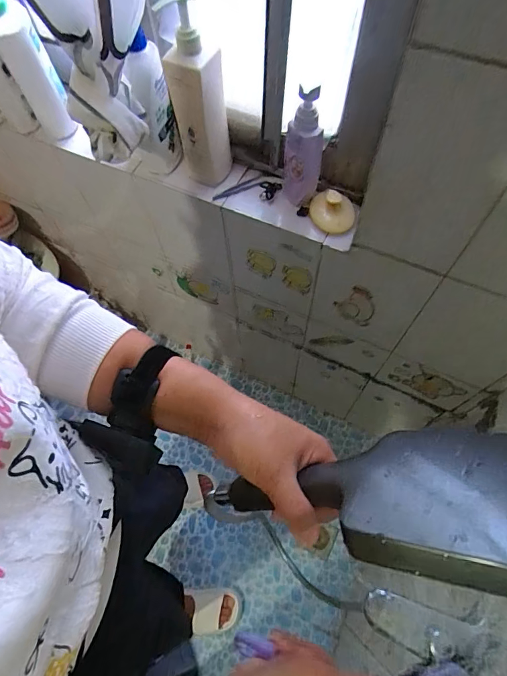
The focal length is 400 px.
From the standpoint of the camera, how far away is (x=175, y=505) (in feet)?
2.789

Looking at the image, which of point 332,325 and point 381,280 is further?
point 332,325

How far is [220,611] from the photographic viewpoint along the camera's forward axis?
1184mm

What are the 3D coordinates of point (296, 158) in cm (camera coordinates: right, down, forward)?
(7.3, -30.4, 68.5)

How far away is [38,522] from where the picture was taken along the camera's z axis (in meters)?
0.205

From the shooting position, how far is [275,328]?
43.53 inches

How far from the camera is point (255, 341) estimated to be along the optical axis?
1214 millimetres

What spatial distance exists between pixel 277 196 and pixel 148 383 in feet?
1.731

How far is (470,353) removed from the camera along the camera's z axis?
0.786 metres

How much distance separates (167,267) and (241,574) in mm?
1012

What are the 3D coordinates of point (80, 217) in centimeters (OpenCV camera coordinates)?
(-46.4, -32.2, 108.1)

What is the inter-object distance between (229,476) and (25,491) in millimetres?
1260

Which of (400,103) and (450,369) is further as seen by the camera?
(450,369)

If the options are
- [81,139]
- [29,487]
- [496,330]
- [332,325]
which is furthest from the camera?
[332,325]

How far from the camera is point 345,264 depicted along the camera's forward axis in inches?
28.96

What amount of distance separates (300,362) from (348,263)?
502 millimetres

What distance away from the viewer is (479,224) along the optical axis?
21.52 inches

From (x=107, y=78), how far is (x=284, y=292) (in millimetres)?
521

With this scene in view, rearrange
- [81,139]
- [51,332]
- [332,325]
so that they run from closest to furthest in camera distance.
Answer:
[51,332]
[81,139]
[332,325]

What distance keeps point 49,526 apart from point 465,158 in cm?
54.9

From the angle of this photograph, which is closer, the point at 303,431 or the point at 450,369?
the point at 303,431

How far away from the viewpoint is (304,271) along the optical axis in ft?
2.678

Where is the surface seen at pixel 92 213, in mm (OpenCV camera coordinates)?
(-413, -320, 1039)
